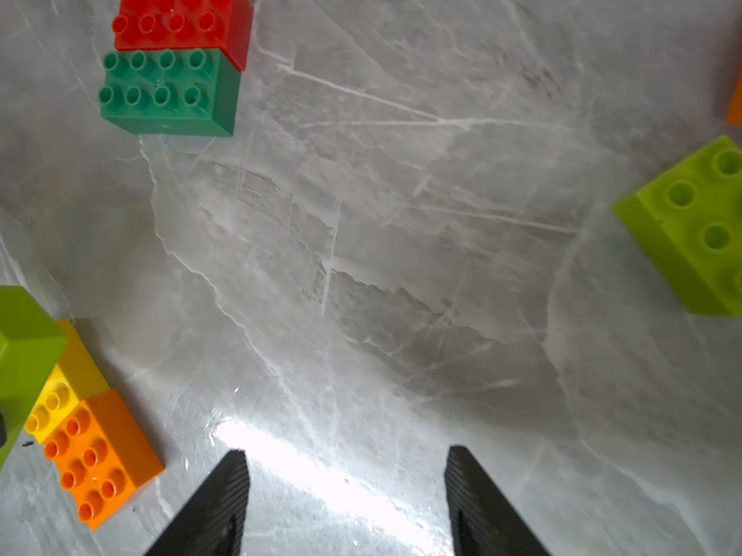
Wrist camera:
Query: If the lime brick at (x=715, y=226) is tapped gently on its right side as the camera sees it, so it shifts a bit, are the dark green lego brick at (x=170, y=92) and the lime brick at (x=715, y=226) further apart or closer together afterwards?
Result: closer together
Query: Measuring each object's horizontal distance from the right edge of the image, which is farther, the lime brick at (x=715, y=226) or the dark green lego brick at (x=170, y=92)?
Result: the dark green lego brick
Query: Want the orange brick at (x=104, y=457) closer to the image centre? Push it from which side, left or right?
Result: left
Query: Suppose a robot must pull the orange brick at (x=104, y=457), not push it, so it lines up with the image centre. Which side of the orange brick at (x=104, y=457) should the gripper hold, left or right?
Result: right
